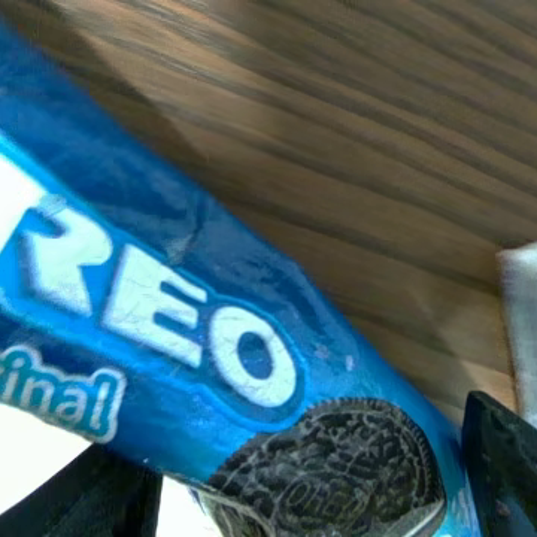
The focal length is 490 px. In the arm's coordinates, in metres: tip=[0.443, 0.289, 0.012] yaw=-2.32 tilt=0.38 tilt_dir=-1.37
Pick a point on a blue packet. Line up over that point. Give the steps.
Blue packet: pixel (46, 276)
Where the gripper would land: (283, 409)
Error right in the picture ≈ -0.038 m
Error up in the picture ≈ 0.037 m
Picture right, in the arm's axes = (cos(yaw), sin(yaw)) = (cos(-2.32), sin(-2.32)) = (-0.681, -0.732)
Picture up, in the arm's axes = (-sin(yaw), cos(yaw)) = (0.732, -0.681)
Move = error right × picture right + error up × picture up = -0.038 × (-0.681, -0.732) + 0.037 × (0.732, -0.681) = (0.053, 0.003) m
Goal = tip + move = (0.443, 0.289) + (0.053, 0.003) = (0.496, 0.292) m
Length of the move = √(0.053² + 0.003²) = 0.053 m
Already lined up (within 0.02 m)? 0.053 ≥ 0.02, so no
